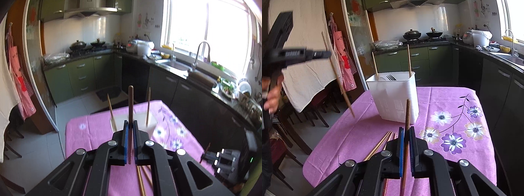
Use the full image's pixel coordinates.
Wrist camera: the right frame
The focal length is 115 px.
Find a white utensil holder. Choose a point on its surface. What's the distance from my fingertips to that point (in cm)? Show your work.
Where the fingertips would meet: at (405, 135), depth ~ 12.9 cm
White utensil holder: at (395, 100), depth ~ 33.1 cm
Forward = object depth - fingertip depth = 33.1 - 12.9 = 20.2 cm
Right of the fingertips ~ -2.7 cm
Down from the fingertips ~ -4.6 cm
Straight-line distance = sqrt(forward**2 + right**2 + down**2) = sqrt(20.2**2 + (-2.7)**2 + (-4.6)**2) = 20.9 cm
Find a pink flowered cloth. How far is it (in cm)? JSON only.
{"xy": [452, 122], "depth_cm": 34.4}
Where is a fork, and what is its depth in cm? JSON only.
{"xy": [391, 77], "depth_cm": 35.0}
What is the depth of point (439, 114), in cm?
38.8
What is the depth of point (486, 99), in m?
0.915
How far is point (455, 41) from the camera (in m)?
1.495
